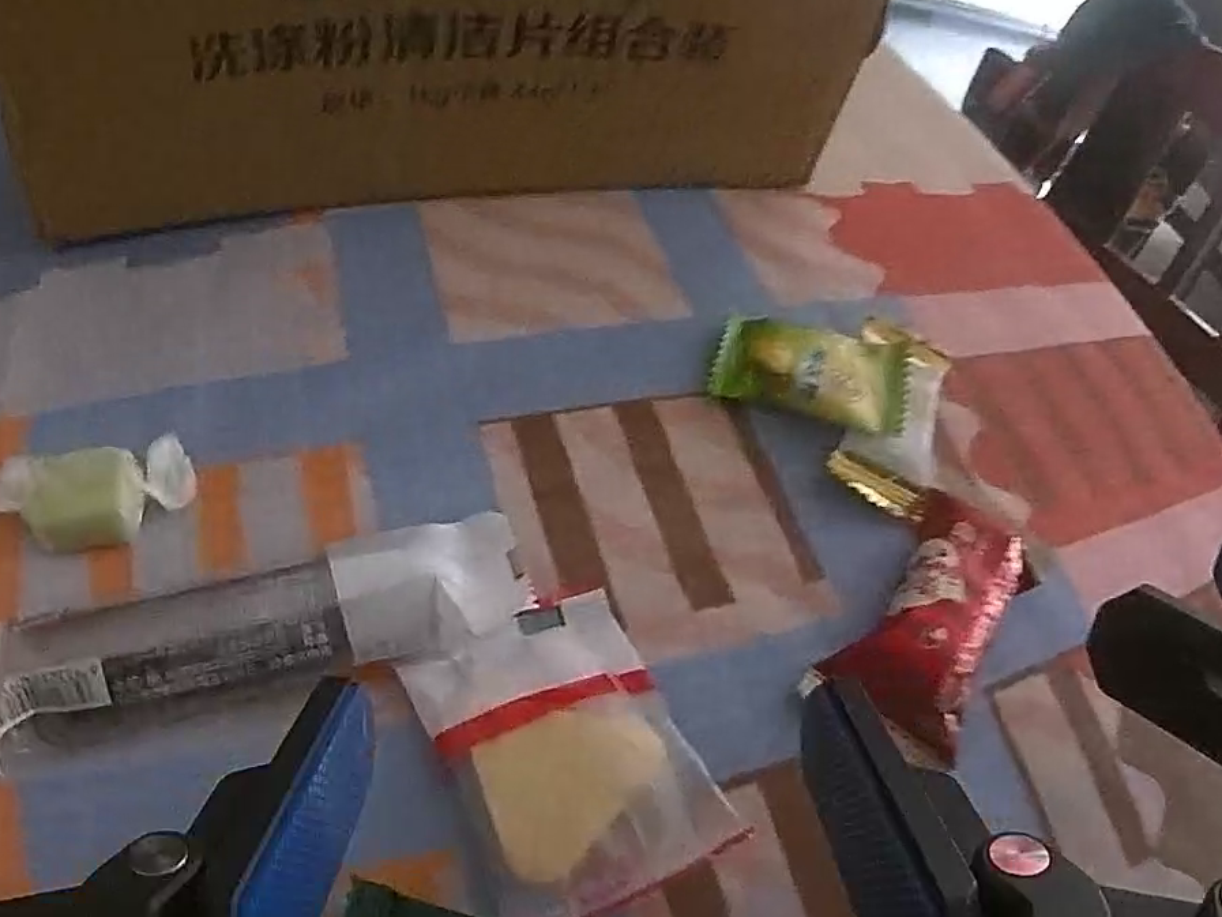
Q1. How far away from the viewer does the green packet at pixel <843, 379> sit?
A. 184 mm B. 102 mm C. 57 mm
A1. A. 184 mm

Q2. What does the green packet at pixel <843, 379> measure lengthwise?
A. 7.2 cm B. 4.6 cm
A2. B. 4.6 cm

